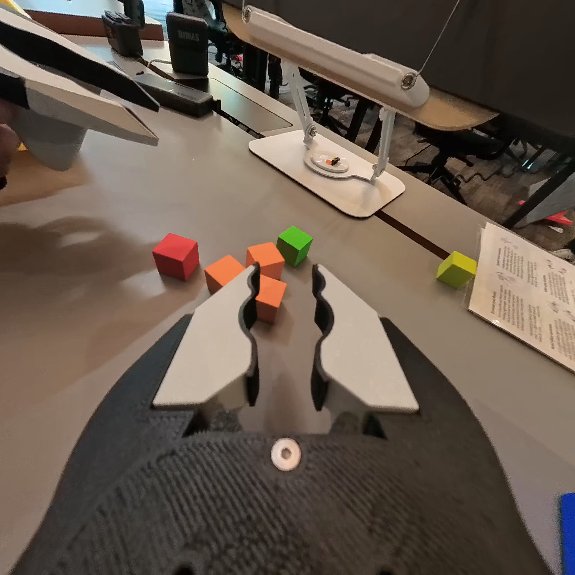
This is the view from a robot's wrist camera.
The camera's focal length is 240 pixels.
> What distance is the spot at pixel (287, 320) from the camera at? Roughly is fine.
I'd estimate 0.20 metres.
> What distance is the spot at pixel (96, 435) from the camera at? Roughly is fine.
I'd estimate 0.06 metres.
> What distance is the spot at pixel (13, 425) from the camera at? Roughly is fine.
I'd estimate 0.13 metres.
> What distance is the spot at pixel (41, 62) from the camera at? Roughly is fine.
I'd estimate 0.16 metres.
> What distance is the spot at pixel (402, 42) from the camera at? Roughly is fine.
I'd estimate 0.20 metres.
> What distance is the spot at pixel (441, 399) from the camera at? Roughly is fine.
I'd estimate 0.06 metres.
